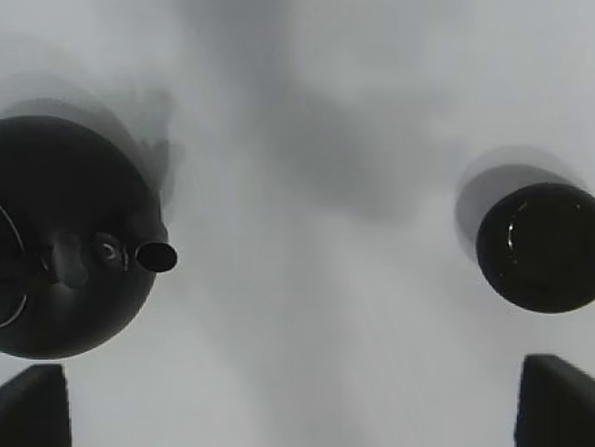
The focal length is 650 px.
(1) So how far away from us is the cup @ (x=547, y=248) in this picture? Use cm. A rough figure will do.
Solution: 26 centimeters
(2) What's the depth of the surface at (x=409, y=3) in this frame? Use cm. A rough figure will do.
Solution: 28 centimeters
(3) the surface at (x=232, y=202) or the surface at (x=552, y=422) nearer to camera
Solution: The surface at (x=552, y=422)
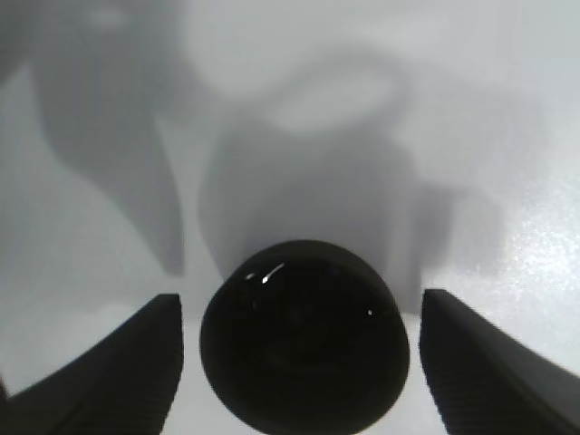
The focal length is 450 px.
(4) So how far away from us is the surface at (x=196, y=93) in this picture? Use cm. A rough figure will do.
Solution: 12 centimeters
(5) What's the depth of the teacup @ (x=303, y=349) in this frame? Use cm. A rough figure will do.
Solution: 11 centimeters
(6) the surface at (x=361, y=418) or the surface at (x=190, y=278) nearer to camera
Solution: The surface at (x=361, y=418)
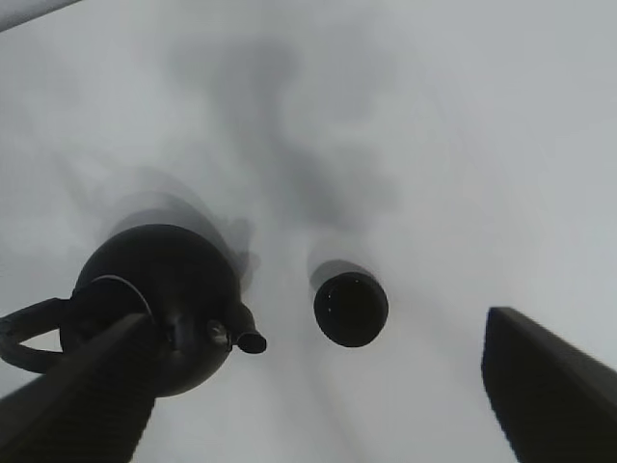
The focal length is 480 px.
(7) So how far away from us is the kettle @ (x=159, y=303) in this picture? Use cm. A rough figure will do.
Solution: 28 centimeters
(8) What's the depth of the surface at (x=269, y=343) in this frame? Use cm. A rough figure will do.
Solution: 35 centimeters
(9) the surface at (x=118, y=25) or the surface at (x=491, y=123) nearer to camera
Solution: The surface at (x=491, y=123)
